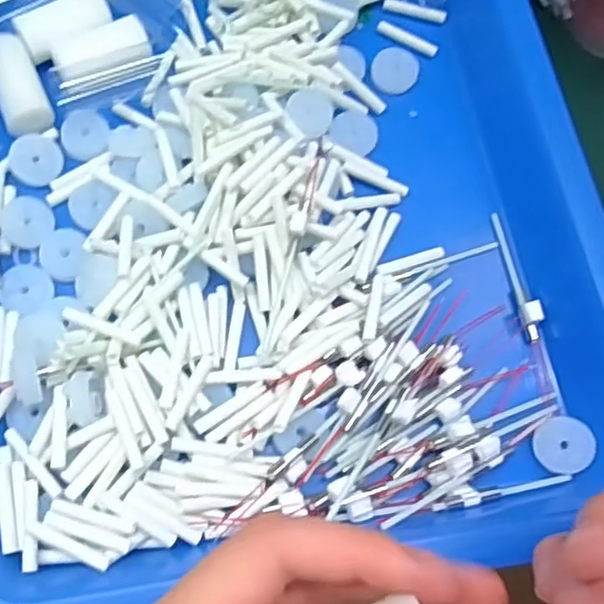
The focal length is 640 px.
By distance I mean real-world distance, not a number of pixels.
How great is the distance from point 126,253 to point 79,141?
66 millimetres

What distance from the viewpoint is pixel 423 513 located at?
234 millimetres

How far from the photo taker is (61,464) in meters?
0.215

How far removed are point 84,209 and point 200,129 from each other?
58 millimetres

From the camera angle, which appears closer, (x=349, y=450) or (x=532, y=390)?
(x=349, y=450)

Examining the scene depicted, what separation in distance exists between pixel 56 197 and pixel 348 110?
5.34 inches

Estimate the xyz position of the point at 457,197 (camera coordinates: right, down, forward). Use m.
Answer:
(0.068, -0.046, 0.296)

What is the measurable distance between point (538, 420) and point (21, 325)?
8.06 inches

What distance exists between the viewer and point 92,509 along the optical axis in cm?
21.5

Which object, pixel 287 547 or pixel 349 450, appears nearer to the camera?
pixel 287 547

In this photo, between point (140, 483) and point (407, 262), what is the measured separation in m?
0.140

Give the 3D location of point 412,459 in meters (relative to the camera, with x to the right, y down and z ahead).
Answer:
(0.041, 0.060, 0.248)

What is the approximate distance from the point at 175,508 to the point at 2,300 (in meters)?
0.105

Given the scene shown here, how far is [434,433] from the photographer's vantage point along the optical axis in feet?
0.825

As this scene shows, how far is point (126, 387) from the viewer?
22.8 centimetres

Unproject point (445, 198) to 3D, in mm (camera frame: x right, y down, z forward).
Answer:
(62, -45, 294)

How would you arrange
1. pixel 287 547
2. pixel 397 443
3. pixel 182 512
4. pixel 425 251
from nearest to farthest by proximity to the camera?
pixel 287 547 < pixel 182 512 < pixel 397 443 < pixel 425 251

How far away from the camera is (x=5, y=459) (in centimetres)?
21.9

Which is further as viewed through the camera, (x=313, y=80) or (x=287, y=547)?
(x=313, y=80)

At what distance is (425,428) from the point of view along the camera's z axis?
25.3 cm

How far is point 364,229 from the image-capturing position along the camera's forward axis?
280 millimetres

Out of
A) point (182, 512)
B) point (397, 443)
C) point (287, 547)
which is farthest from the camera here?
point (397, 443)

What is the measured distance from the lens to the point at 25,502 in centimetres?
21.4
